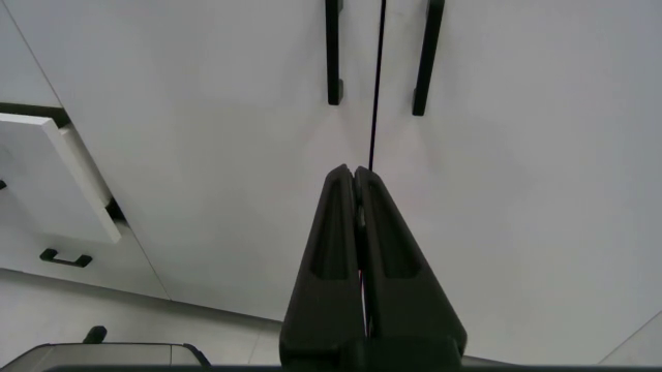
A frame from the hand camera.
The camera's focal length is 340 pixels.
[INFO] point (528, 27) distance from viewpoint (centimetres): 25.1
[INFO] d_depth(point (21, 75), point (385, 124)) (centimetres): 6.1
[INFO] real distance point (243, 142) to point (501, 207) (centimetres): 29.4
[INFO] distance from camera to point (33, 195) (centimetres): 52.3
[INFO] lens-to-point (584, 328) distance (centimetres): 46.6
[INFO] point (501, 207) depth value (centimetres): 36.3
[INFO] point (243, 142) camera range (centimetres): 38.1
